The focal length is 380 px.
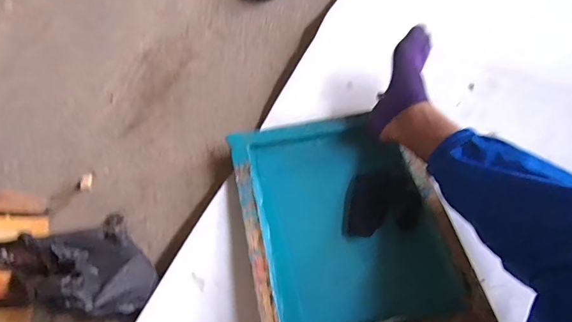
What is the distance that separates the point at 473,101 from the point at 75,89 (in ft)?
3.11

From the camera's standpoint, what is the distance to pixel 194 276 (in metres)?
0.65

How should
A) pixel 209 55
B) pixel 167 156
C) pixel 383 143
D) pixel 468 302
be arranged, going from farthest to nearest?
1. pixel 209 55
2. pixel 167 156
3. pixel 383 143
4. pixel 468 302

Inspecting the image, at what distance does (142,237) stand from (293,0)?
72.9 centimetres

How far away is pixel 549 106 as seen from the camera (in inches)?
31.44

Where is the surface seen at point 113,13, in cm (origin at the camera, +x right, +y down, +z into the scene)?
(-47.3, -40.1, 109.2)

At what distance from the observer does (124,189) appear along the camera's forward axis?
2.587 feet

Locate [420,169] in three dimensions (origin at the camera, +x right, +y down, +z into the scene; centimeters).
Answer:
(25.1, 1.8, 69.7)

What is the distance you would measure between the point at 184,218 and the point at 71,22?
27.97 inches

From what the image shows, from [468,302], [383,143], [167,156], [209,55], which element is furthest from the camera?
[209,55]

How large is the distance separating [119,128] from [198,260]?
397 millimetres

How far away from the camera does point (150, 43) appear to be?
103.4 cm

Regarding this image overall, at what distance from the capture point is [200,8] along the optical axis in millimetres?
1095

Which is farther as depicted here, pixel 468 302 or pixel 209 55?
pixel 209 55

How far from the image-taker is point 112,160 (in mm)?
832

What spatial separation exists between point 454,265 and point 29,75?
1.08 meters

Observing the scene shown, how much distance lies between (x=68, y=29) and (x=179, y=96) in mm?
411

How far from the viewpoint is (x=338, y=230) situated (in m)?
0.69

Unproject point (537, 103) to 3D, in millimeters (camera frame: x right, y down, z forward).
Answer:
(545, -123, 811)

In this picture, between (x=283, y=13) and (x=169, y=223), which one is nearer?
(x=169, y=223)

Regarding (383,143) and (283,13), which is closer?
(383,143)

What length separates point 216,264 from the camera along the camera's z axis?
26.23 inches

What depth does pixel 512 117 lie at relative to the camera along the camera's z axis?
0.84 meters
